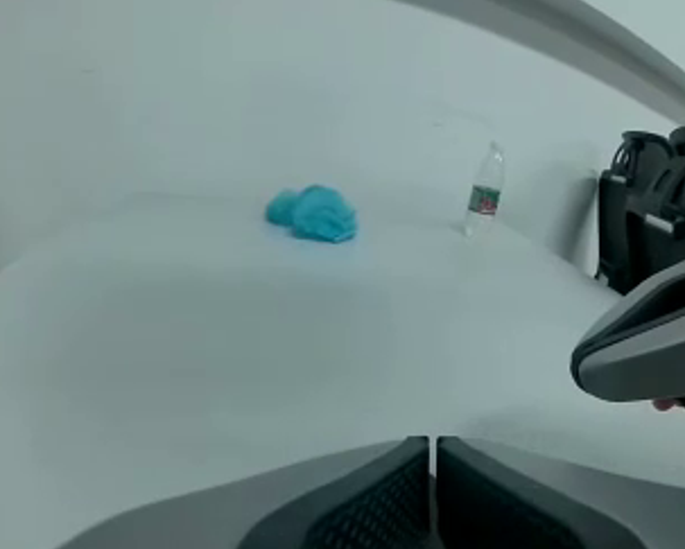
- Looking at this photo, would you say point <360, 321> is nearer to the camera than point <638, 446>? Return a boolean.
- false
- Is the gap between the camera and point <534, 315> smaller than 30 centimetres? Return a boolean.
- false
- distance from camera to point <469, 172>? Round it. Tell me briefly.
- Somewhere near 99 centimetres.
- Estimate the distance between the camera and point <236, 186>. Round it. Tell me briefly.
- Approximately 92 centimetres.
